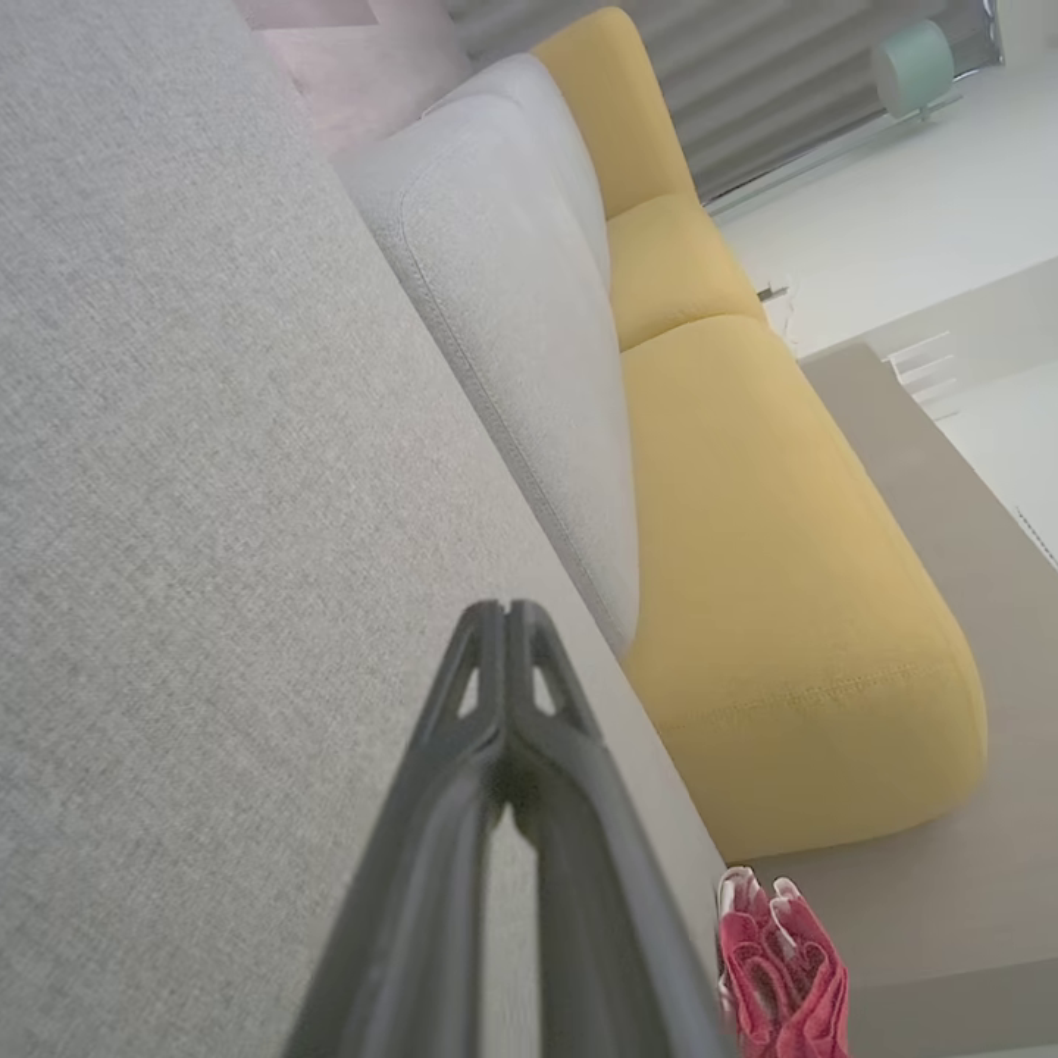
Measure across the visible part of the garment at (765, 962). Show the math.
True size: about 7.9 cm
Opposite edges: (719, 963), (841, 961)
Apparent size = sqrt((841 - 719)^2 + (963 - 961)^2) = 122 px
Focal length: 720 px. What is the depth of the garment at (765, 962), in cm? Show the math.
Distance from the camera = focal length * true size / apparent size = 720 * 7.9 / 122 = 46.6 cm
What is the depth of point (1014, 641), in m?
1.028
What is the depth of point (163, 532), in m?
0.185
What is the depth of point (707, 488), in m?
1.095
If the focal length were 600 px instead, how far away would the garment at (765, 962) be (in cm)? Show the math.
Distance from the camera = focal length * true size / apparent size = 600 * 7.9 / 122 = 38.9 cm
